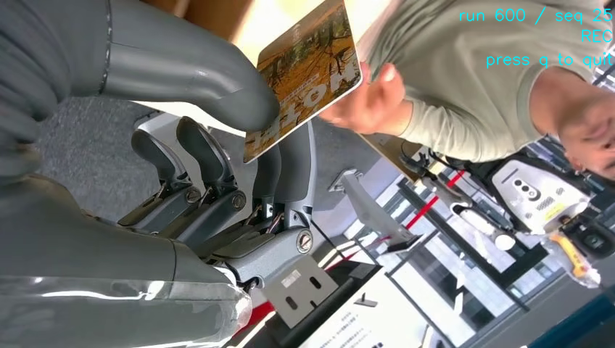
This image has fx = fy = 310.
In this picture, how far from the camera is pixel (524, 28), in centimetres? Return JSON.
{"estimate_cm": 75.5}
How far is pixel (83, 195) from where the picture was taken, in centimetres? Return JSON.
{"estimate_cm": 181.9}
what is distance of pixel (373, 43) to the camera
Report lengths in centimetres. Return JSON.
{"estimate_cm": 89.3}
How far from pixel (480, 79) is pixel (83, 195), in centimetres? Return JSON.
{"estimate_cm": 206.4}
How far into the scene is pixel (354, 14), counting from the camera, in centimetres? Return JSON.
{"estimate_cm": 49.4}
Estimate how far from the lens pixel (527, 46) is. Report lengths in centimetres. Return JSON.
{"estimate_cm": 75.7}
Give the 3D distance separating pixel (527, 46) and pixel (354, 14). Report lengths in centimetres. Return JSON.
{"estimate_cm": 53.9}
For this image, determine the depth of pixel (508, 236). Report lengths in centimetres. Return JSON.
{"estimate_cm": 189.6}
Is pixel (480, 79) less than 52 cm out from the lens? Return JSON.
{"estimate": false}
